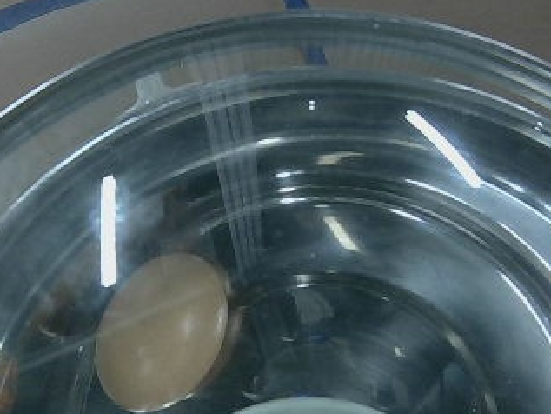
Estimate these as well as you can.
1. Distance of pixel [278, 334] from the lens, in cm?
29.0 cm
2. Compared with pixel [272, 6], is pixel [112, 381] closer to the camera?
yes
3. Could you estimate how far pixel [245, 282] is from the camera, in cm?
28.2 cm
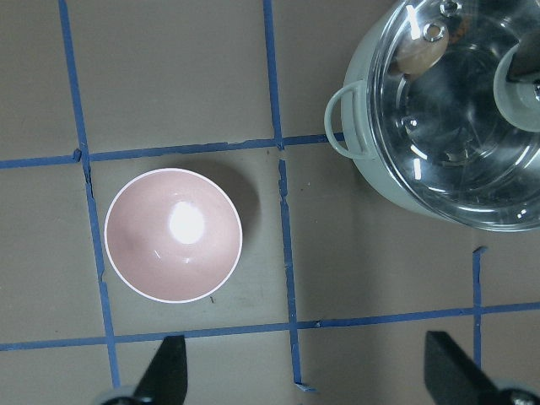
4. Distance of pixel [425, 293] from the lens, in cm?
50.0 cm
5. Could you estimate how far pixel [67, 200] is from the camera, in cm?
48.5 cm
